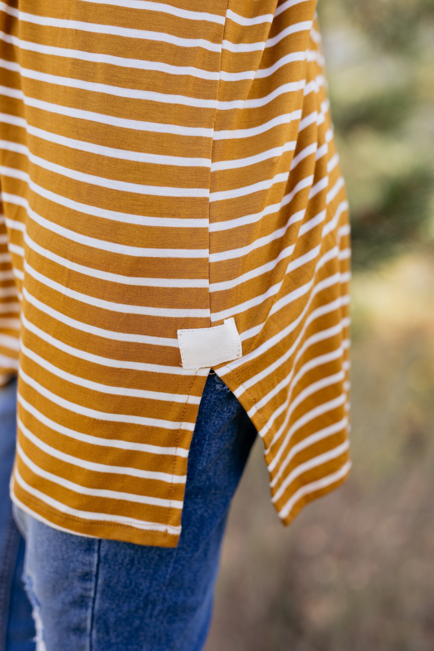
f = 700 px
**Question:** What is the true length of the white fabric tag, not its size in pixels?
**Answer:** It measures roughly 4.2 centimeters.

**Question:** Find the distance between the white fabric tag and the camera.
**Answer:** It's roughly 48.5 centimeters from the lens.

